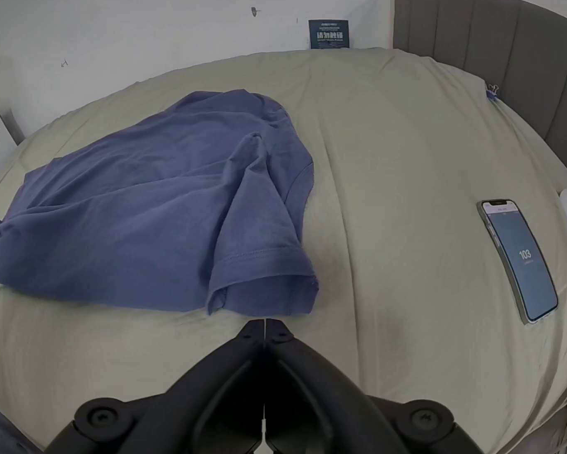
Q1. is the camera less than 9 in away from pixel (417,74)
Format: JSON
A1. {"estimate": false}

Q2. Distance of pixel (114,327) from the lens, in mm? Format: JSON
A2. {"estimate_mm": 162}

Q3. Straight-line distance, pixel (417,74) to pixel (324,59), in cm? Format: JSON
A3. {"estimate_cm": 27.2}

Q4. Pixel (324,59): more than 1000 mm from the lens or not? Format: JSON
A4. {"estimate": false}

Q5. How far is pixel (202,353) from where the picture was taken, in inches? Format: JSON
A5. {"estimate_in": 5.8}

